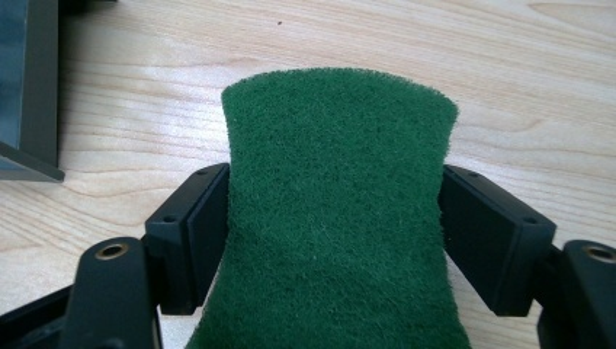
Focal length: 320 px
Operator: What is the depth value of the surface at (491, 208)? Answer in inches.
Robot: 2.8 inches
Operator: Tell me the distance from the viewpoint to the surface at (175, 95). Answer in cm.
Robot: 13.4 centimetres
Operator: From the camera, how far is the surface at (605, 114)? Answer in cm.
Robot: 12.9 centimetres
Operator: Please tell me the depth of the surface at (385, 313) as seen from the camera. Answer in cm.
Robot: 7.4 centimetres
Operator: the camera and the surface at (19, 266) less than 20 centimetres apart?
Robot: yes
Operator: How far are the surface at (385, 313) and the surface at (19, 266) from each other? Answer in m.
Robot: 0.127 metres
